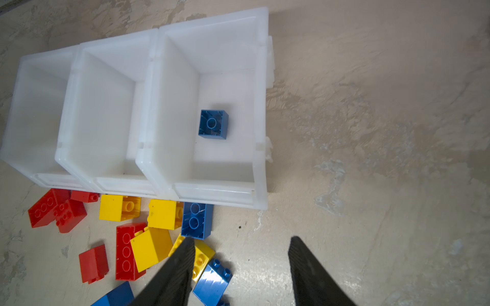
If this photo were turned upside down, would the blue lego at pixel (213, 123) show up to the left or right of the yellow lego at pixel (120, 207)?
[A] right [B] left
B
Which direction, left or right, do you sweep the red lego at pixel (94, 266) to get it closer to the gripper, as the camera sees it?
[A] left [B] right
B
From the camera's view, which side of the yellow lego at pixel (120, 207) should I push, left or right, to slide it toward the blue lego at pixel (213, 123)?
[A] right [B] left
B
In a NumPy image array indexed as img[row, col] with row 0 at the top, is the row index of the red lego at pixel (94, 266) smaller than that of the blue lego at pixel (213, 123)?
[A] no [B] yes
A
